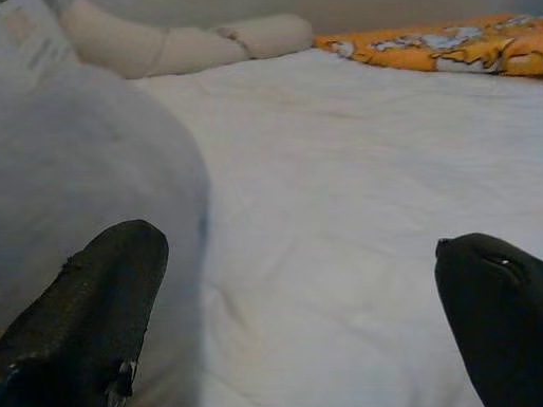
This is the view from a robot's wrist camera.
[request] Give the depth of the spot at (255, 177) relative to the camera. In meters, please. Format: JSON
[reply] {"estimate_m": 0.658}
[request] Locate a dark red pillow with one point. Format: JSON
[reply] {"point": null}
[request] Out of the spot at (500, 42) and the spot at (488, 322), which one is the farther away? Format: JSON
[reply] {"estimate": "spot at (500, 42)"}
